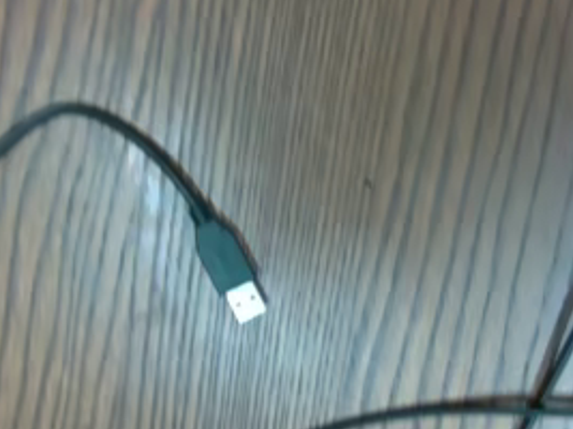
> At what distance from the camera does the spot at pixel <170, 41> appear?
10.3in or so.
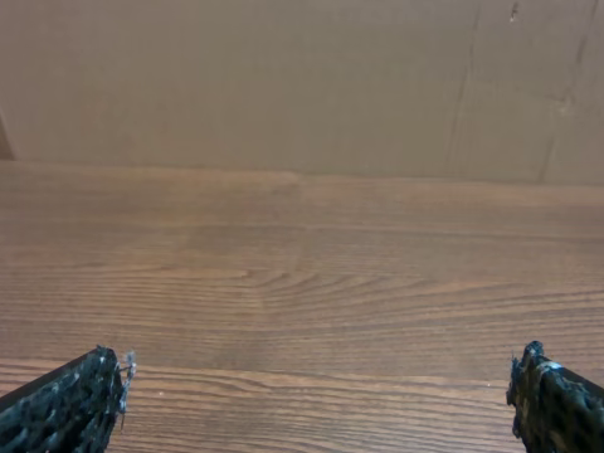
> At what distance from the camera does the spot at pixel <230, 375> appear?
11.7in or so.
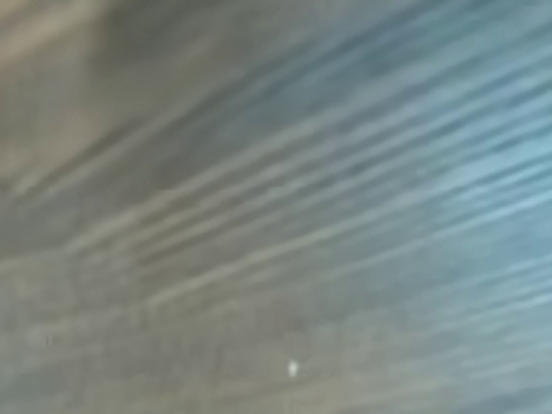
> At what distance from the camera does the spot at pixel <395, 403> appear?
8.1in or so.
